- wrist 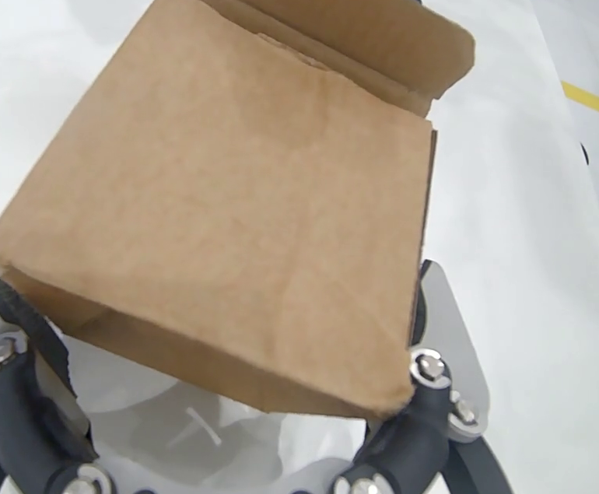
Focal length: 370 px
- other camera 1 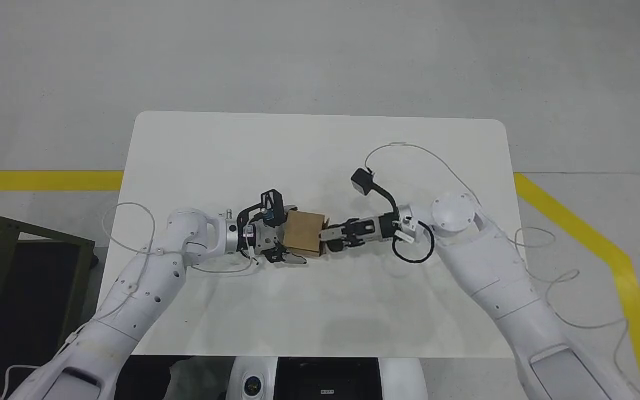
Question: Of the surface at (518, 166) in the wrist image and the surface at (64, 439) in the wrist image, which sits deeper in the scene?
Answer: the surface at (518, 166) in the wrist image

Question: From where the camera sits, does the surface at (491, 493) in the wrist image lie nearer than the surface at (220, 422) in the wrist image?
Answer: yes

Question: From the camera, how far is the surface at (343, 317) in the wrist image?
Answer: about 75 millimetres

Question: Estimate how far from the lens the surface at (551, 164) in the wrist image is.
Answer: about 284 millimetres

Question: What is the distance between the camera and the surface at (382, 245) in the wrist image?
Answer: about 87 millimetres

